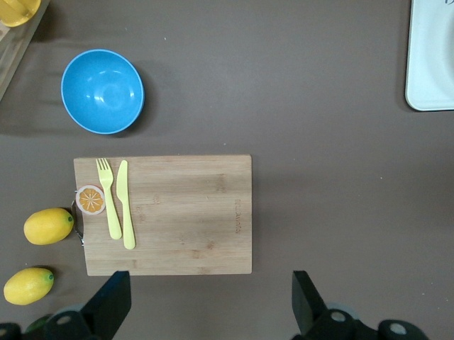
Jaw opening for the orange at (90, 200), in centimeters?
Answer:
5.5 centimeters
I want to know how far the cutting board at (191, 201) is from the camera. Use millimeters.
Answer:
521 millimeters
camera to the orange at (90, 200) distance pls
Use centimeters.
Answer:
51.5 centimeters
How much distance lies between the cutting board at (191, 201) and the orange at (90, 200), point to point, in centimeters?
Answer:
19.1 centimeters
